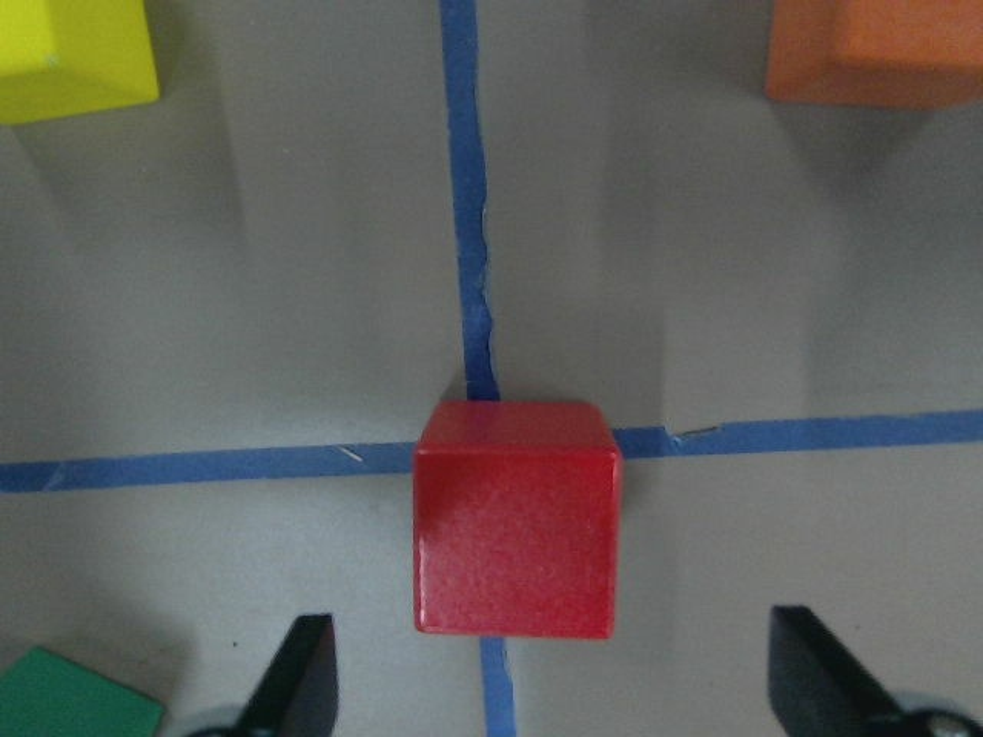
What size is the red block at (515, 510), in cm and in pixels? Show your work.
Physical span ≈ 6.3 cm
Edge pixels: (512, 634), (519, 402)
Apparent span = sqrt((519 - 512)^2 + (634 - 402)^2) = 232 px
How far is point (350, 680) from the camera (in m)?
0.235
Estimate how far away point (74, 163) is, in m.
0.206
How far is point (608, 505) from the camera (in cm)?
16.6
